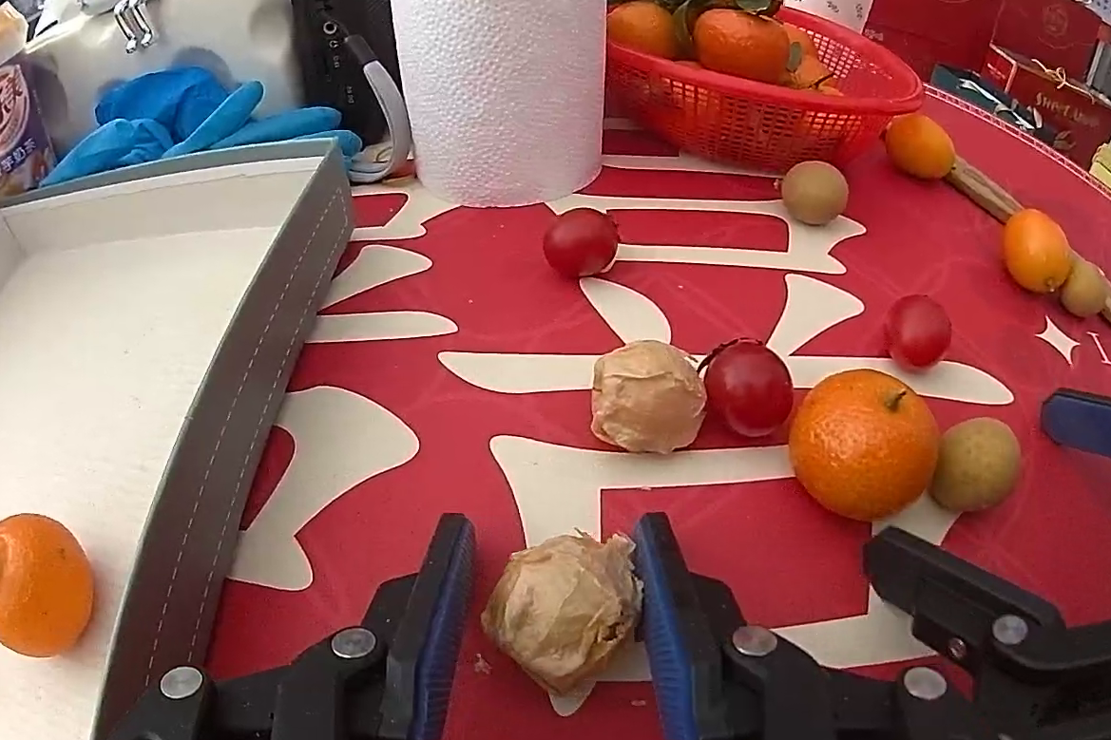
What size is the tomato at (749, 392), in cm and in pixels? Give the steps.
Real size ≈ 2.5 cm
Endpoints: (735, 339), (761, 439)
Size in pixels = √((761 − 735)² + (439 − 339)²) = 103 px
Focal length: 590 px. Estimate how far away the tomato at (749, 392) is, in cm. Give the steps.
Distance from the camera = focal length × real size ÷ size in pixels = 590 × 2.5 ÷ 103 = 14.3 cm
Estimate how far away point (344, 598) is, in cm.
11.9
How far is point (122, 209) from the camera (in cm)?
18.8
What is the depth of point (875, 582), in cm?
11.2
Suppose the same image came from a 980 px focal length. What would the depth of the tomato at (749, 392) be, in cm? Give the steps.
Distance from the camera = focal length × real size ÷ size in pixels = 980 × 2.5 ÷ 103 = 23.8 cm
